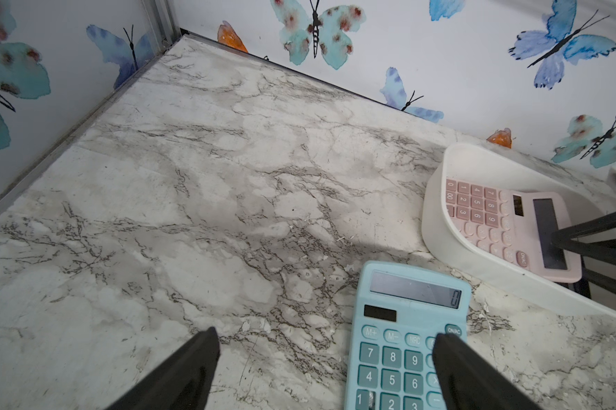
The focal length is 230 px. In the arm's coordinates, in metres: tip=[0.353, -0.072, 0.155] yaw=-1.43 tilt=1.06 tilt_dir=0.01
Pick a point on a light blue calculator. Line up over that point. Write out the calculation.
Light blue calculator: at (413, 303)
Where the gripper would land: (288, 359)
Offset right in the picture ~ 0.117 m
Offset up in the picture ~ 0.045 m
Picture right, in the arm's axes = (cos(yaw), sin(yaw)) = (cos(-1.43), sin(-1.43)) = (0.140, -0.990)
Picture up, in the arm's axes = (-sin(yaw), cos(yaw)) = (0.990, 0.140)
Move = offset right * picture right + offset up * picture up = 0.117 * (0.140, -0.990) + 0.045 * (0.990, 0.140) = (0.061, -0.110) m
Goal = tip + move = (0.353, -0.072) + (0.061, -0.110) = (0.414, -0.182) m
Length of the move = sqrt(0.061**2 + (-0.110)**2) = 0.126 m
Already lined up (within 0.02 m)? 0.126 >= 0.02, so no
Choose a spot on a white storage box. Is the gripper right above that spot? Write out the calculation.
White storage box: at (470, 163)
Where the gripper would land: (288, 359)
Offset right in the picture ~ 0.240 m
Offset up in the picture ~ 0.231 m
Picture right, in the arm's axes = (cos(yaw), sin(yaw)) = (cos(-1.43), sin(-1.43)) = (0.140, -0.990)
Picture up, in the arm's axes = (-sin(yaw), cos(yaw)) = (0.990, 0.140)
Move = offset right * picture right + offset up * picture up = 0.240 * (0.140, -0.990) + 0.231 * (0.990, 0.140) = (0.262, -0.205) m
Goal = tip + move = (0.353, -0.072) + (0.262, -0.205) = (0.615, -0.277) m
Length of the move = sqrt(0.262**2 + (-0.205)**2) = 0.333 m
Lined up (within 0.02 m)? 0.333 >= 0.02, so no
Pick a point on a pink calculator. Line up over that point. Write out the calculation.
Pink calculator: at (505, 221)
Where the gripper would land: (288, 359)
Offset right in the picture ~ 0.251 m
Offset up in the picture ~ 0.138 m
Picture right, in the arm's axes = (cos(yaw), sin(yaw)) = (cos(-1.43), sin(-1.43)) = (0.140, -0.990)
Picture up, in the arm's axes = (-sin(yaw), cos(yaw)) = (0.990, 0.140)
Move = offset right * picture right + offset up * picture up = 0.251 * (0.140, -0.990) + 0.138 * (0.990, 0.140) = (0.172, -0.229) m
Goal = tip + move = (0.353, -0.072) + (0.172, -0.229) = (0.525, -0.301) m
Length of the move = sqrt(0.172**2 + (-0.229)**2) = 0.286 m
Already lined up (within 0.02 m)? 0.286 >= 0.02, so no
